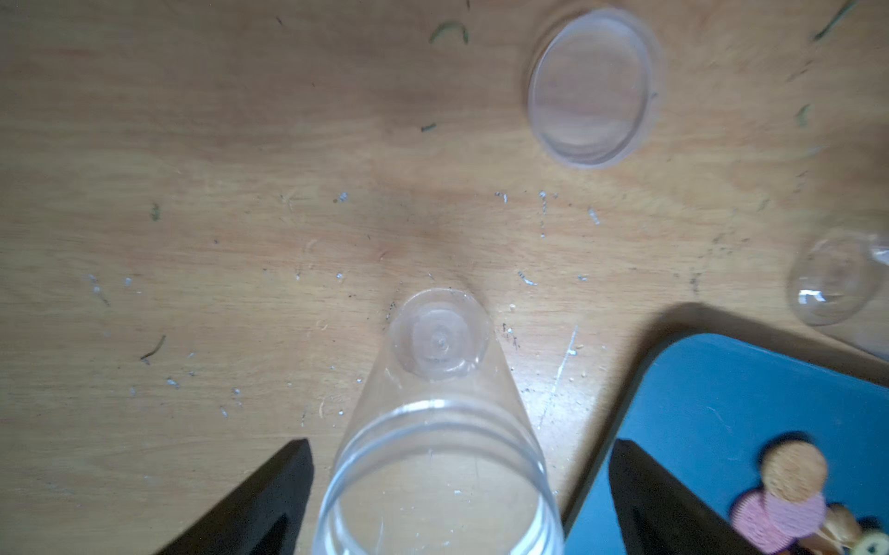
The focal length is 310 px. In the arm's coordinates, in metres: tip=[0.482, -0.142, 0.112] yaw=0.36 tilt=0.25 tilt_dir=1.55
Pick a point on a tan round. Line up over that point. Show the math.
Tan round: pixel (794, 465)
Spot straight below the gripper: (455, 457)
Error right in the picture ≈ 0.250 m
Error up in the picture ≈ -0.102 m
Picture right, in the arm's axes = (cos(yaw), sin(yaw)) = (cos(0.36), sin(0.36)) = (0.936, 0.352)
Picture up, in the arm's axes = (-sin(yaw), cos(yaw)) = (-0.352, 0.936)
Move = error right * picture right + error up * picture up = 0.250 * (0.936, 0.352) + (-0.102) * (-0.352, 0.936) = (0.270, -0.007) m
Target = tip + move = (0.482, -0.142) + (0.270, -0.007) = (0.752, -0.149) m
Length of the move = sqrt(0.270^2 + (-0.007)^2) = 0.270 m
Already lined up (within 0.02 m)? 0.270 >= 0.02, so no
